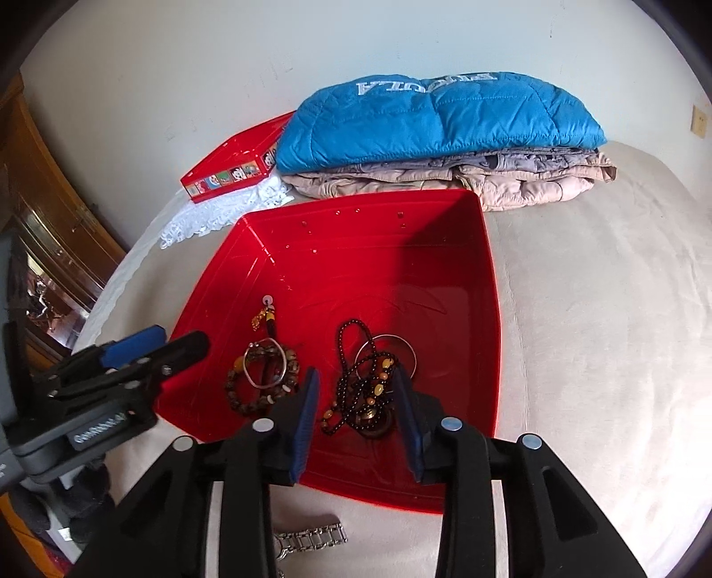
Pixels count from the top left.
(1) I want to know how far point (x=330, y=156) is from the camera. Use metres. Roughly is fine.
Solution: That's 0.33 metres.
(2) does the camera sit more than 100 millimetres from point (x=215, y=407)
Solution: Yes.
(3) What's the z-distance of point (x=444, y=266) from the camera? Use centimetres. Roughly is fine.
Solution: About 25 centimetres.
